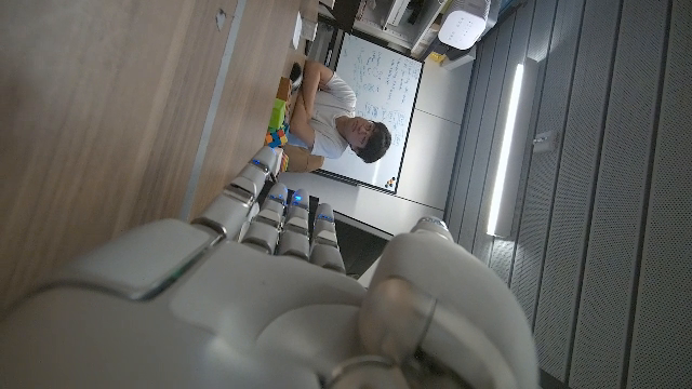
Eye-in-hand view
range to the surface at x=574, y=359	118 cm
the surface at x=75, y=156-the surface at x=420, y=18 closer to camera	the surface at x=75, y=156
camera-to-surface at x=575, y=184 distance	136 cm
